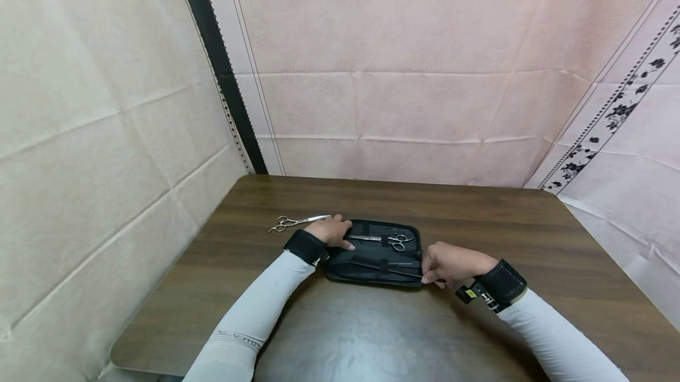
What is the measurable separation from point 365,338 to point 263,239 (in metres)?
0.344

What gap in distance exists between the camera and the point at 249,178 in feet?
2.816

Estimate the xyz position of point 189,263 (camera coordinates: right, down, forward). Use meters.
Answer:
(-0.347, 0.183, 0.572)

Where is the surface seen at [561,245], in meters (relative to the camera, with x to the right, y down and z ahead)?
(0.534, 0.147, 0.611)

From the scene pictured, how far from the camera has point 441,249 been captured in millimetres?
474

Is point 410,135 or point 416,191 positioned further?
point 416,191

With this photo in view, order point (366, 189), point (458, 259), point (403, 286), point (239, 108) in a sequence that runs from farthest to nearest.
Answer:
point (366, 189) > point (239, 108) > point (403, 286) > point (458, 259)

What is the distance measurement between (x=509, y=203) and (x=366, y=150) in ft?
1.487

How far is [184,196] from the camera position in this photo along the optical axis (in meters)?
0.621

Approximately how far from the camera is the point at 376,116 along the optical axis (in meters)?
0.672

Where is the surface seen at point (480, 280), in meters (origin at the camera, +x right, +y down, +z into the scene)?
(0.230, 0.165, 0.419)

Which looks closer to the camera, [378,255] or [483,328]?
[483,328]

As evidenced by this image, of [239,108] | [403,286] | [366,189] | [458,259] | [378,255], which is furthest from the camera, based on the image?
[366,189]

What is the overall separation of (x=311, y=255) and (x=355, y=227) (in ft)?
0.696

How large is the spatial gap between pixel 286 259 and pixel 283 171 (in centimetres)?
44.9

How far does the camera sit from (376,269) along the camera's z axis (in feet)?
1.778

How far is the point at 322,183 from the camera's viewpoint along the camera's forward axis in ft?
2.747

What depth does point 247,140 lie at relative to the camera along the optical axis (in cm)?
76.1

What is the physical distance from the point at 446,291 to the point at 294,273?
0.308m

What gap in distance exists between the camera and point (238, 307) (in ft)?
1.349

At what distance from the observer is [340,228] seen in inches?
21.62

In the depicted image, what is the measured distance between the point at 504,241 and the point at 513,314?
0.900 ft

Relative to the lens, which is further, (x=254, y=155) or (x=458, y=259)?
(x=254, y=155)
